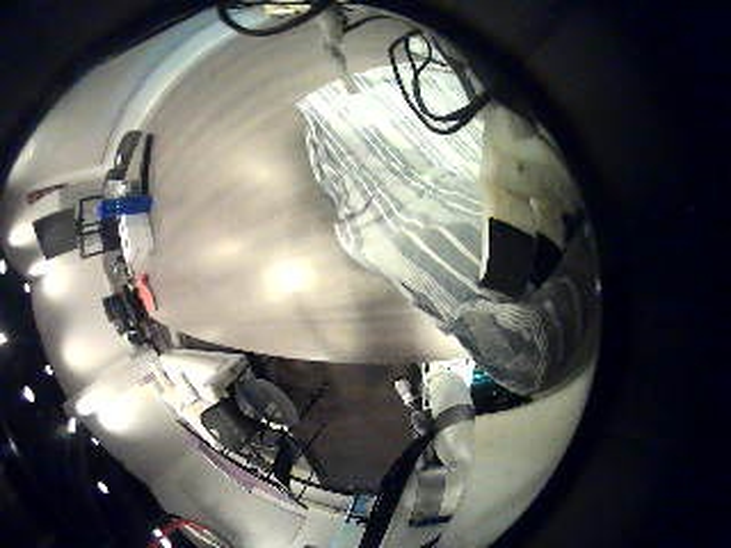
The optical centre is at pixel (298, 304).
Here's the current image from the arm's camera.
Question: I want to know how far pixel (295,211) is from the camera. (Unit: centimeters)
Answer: 27.4

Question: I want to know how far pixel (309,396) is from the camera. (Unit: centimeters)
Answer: 163.3

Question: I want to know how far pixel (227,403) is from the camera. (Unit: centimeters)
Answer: 115.4

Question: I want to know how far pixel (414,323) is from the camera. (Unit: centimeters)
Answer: 24.7

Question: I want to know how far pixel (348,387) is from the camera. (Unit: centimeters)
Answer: 137.8

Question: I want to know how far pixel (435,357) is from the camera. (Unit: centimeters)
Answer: 24.4

